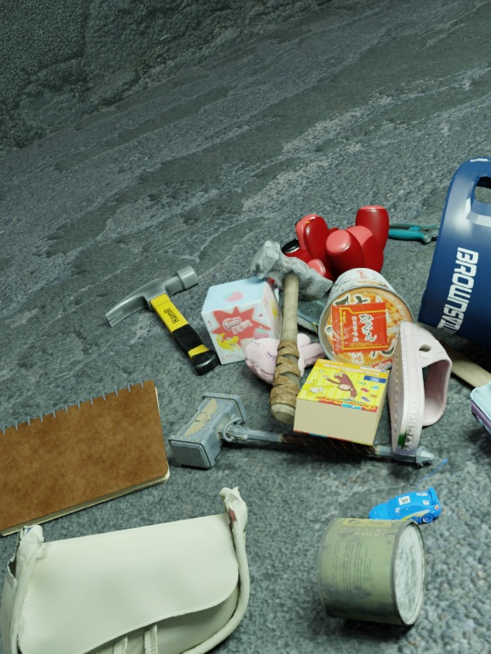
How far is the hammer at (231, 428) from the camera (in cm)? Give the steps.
Opposite edges: (171, 453), (435, 455)
Real size parallel to the image plane ≈ 30.9 cm
Apparent size = √((435 - 171)² + (455 - 453)²) = 264 px
Focal length ≈ 830 px
Depth = focal length · real size / apparent size = 830 · 30.9 / 264 = 97.1 cm
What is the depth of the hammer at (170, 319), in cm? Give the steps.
Opposite edges: (159, 277), (200, 375)
Real size parallel to the image plane ≈ 16.9 cm
Apparent size = √((200 - 159)² + (375 - 277)²) = 106 px
Depth = focal length · real size / apparent size = 830 · 16.9 / 106 = 132.3 cm
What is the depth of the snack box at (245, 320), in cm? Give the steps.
Opposite edges: (241, 279), (241, 361)
Real size parallel to the image plane ≈ 11.9 cm
Apparent size = 361 - 279 = 82 px
Depth = focal length · real size / apparent size = 830 · 11.9 / 82 = 120.5 cm
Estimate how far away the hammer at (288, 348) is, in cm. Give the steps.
Opposite edges: (316, 270), (274, 417)
Real size parallel to the image plane ≈ 19.9 cm
Apparent size = √((316 - 274)² + (417 - 270)²) = 153 px
Depth = focal length · real size / apparent size = 830 · 19.9 / 153 = 108.0 cm
